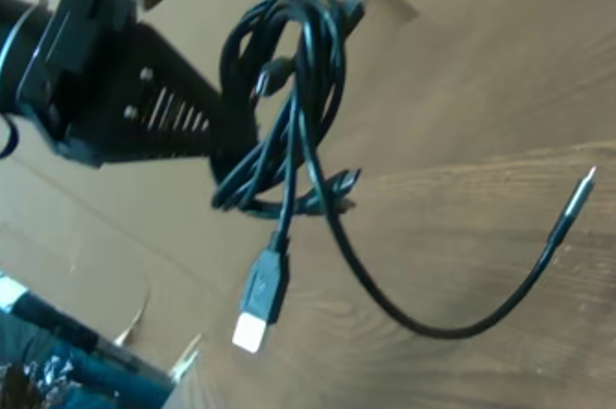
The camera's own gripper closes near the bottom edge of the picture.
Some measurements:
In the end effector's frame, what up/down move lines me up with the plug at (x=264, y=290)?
down: 6.9 centimeters
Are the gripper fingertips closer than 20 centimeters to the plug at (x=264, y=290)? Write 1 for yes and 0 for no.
1
